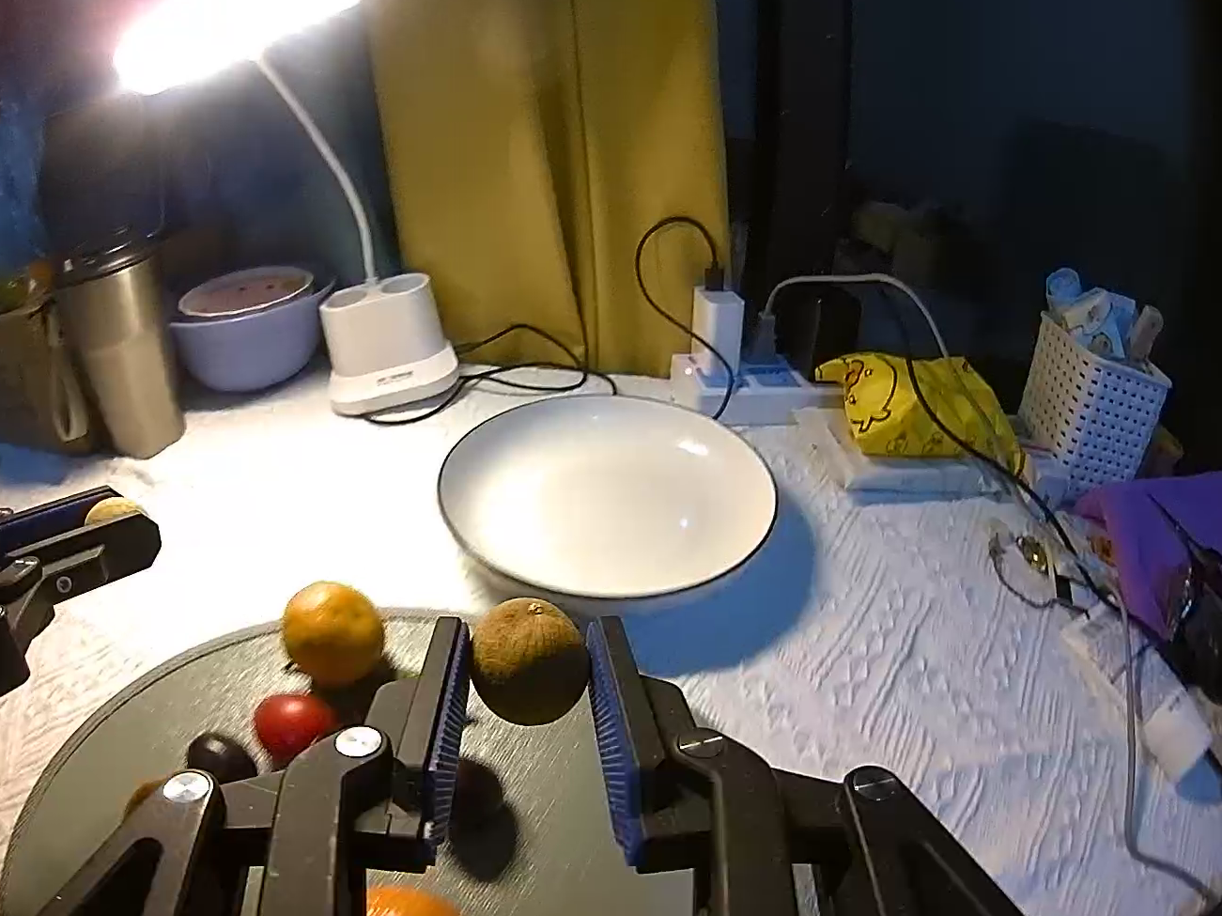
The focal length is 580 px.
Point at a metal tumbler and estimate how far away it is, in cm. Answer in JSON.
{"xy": [119, 356], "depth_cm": 32.6}
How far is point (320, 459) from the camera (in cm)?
37.6
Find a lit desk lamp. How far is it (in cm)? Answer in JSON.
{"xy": [394, 351], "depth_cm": 44.6}
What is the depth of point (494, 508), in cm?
31.8
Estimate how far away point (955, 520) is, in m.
0.294
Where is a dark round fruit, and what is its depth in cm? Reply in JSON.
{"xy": [218, 755], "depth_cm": 17.2}
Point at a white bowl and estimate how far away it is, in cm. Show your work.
Position in the image: (608, 494)
Edge pixels: (439, 499), (778, 499)
Span in the image = 778 - 439 = 339 px
Actual span: about 17.6 cm
Distance from the camera = focal length * actual span / span in the image = 580 * 17.6 / 339 = 30.1 cm
